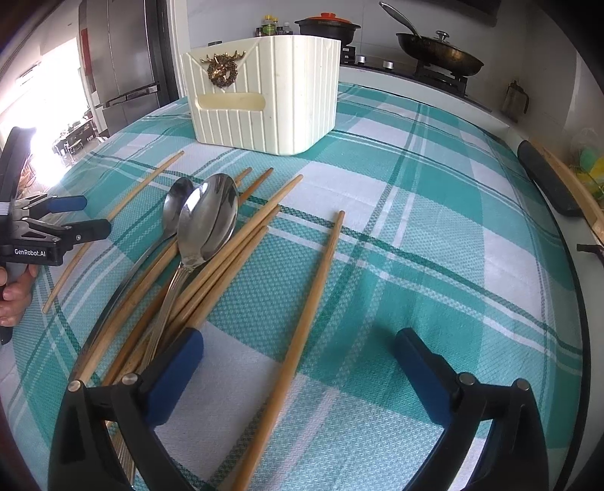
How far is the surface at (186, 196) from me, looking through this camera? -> 151 mm
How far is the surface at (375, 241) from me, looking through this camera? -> 150 mm
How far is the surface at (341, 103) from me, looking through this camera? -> 352 mm
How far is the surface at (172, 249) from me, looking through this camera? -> 142 mm
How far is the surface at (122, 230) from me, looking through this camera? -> 160 mm
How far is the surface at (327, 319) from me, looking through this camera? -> 118 mm
